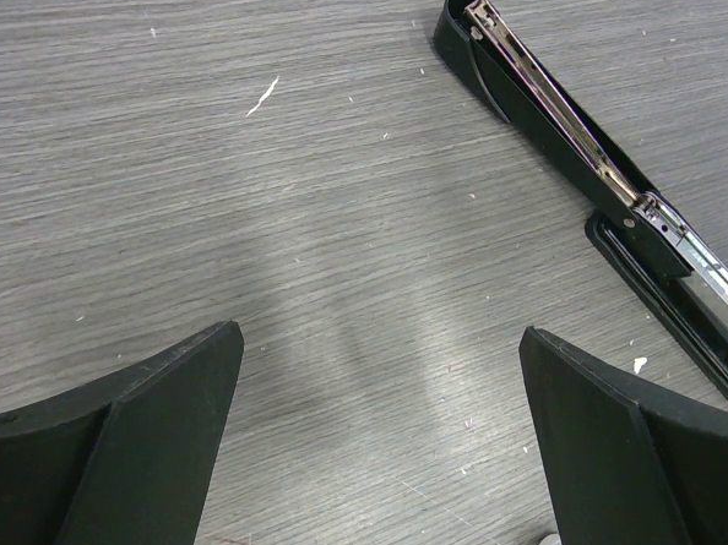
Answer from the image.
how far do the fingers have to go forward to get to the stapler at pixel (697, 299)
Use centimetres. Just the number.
7.0
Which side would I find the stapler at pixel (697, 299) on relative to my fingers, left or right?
right
